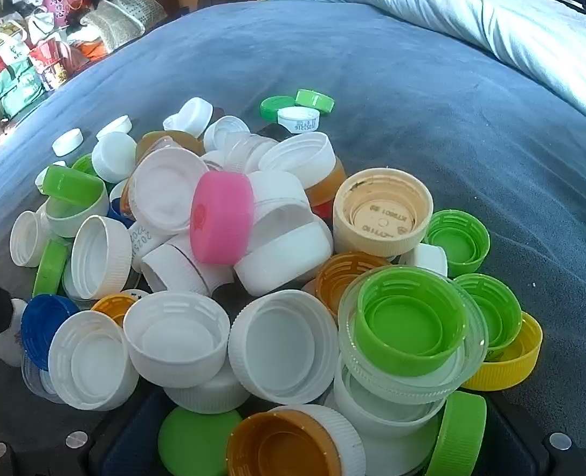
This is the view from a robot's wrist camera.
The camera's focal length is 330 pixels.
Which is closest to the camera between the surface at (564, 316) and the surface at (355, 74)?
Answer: I'd say the surface at (564, 316).
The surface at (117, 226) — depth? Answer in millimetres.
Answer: The surface at (117, 226) sits about 112mm away.
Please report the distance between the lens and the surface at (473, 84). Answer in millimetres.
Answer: It's 318mm away.
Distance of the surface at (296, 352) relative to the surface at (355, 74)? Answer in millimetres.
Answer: 316mm or so.
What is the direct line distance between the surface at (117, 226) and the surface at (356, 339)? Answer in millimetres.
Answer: Just about 93mm.
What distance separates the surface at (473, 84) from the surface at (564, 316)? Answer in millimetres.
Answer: approx 314mm
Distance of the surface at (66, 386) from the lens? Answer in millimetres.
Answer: That's 78mm.
